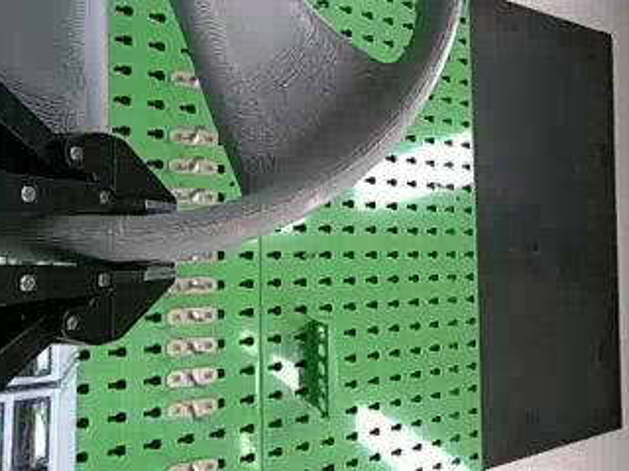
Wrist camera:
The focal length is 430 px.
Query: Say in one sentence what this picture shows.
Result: A black gripper holds the rim of a grey wheel-shaped object in front of a green perforated board.
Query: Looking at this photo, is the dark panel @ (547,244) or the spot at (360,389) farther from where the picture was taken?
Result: The dark panel @ (547,244) is the more distant one.
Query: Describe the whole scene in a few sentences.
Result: A black two-jawed gripper on the left grips a curved grey rim with broad spokes, like a steering wheel. Behind it is a green board covered in keyhole-shaped slots, with a row of beige metal-looking pieces and a small green bracket attached. A dark panel stands on the right, and part of a pale object with dark openings shows at the lower left.
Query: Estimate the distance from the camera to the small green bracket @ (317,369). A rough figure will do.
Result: It's 740 millimeters away.
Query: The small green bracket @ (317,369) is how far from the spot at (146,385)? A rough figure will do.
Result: Just about 274 millimeters.
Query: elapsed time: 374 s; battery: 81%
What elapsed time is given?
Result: 374 s
